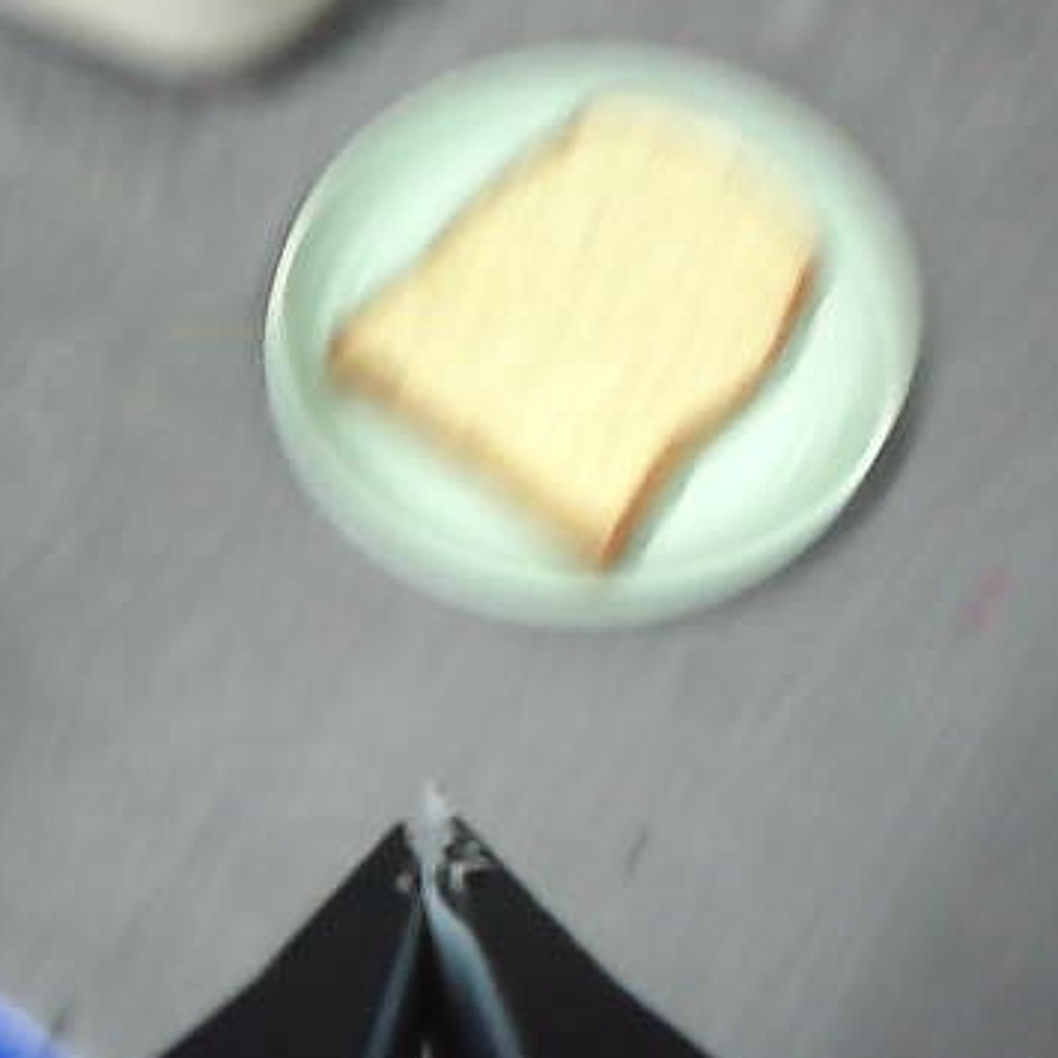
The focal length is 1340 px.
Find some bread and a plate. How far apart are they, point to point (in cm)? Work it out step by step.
Bread: at (603, 305), depth ≈ 43.1 cm
Plate: at (776, 475), depth ≈ 42.6 cm
Difference across the image ≈ 7.7 cm
Depth difference = 43.1 − 42.6 = 0.5 cm
Total distance = √(difference across the image² + depth difference²) = √(7.7² + 0.5²) = 7.7 cm
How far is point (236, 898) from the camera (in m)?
0.370
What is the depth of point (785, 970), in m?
0.359
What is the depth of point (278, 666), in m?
0.401
